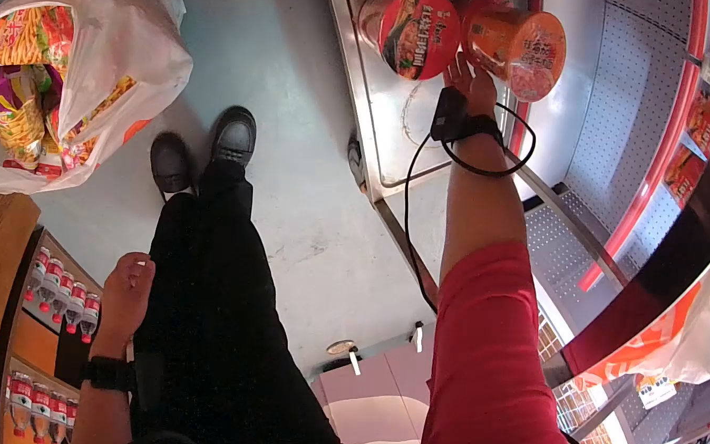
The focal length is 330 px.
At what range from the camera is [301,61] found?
0.629 meters

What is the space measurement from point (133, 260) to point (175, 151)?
1.199 feet

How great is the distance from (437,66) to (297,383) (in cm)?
51.2

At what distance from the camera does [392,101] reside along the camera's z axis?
57.0 cm

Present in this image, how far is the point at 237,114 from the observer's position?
0.640m

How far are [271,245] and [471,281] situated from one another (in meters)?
0.808

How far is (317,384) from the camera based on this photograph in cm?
179.5

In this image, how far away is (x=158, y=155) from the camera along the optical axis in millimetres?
612

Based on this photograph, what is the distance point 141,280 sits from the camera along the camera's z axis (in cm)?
32.6

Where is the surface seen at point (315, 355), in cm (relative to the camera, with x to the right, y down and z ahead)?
(-20.7, 78.0, 177.3)

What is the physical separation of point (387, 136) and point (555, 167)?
2.407ft

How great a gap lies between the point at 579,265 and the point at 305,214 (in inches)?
39.55

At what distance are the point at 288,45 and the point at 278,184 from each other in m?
0.361

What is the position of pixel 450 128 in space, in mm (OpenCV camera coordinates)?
(109, -101, 342)

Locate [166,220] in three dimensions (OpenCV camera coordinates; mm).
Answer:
(-405, 2, 619)

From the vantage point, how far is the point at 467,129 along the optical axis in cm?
34.7

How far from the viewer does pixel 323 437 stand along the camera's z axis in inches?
16.62

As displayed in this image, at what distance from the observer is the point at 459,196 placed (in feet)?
1.025
